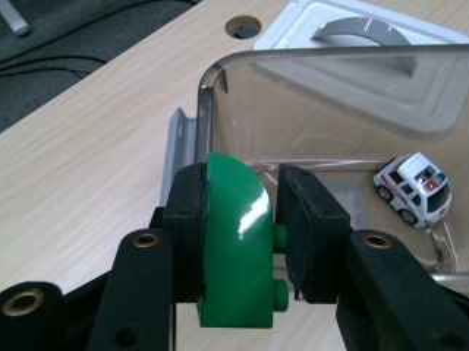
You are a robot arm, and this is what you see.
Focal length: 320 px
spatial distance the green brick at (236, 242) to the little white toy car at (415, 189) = 24.1 centimeters
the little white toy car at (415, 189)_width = 6.4 centimeters
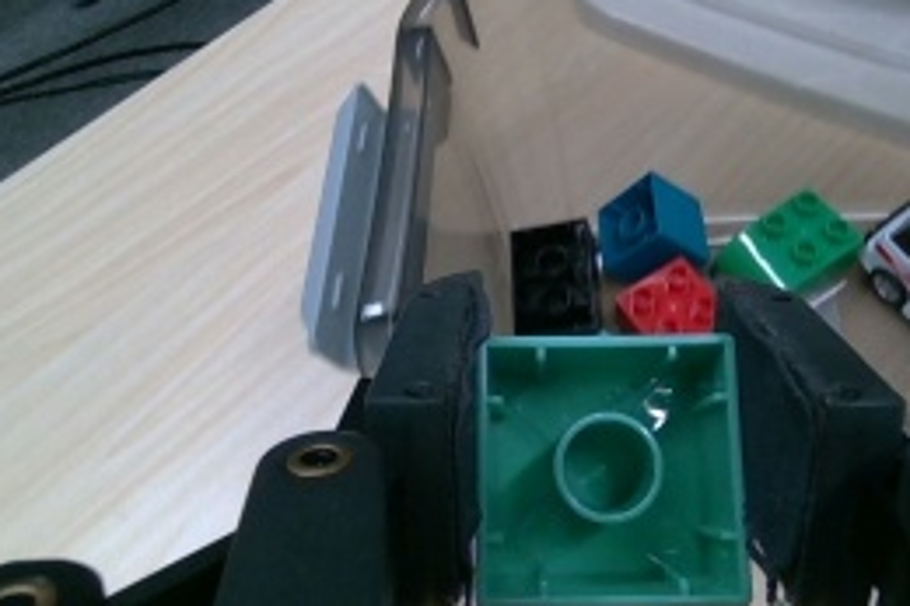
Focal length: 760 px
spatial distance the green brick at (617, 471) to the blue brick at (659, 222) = 20.5 centimeters
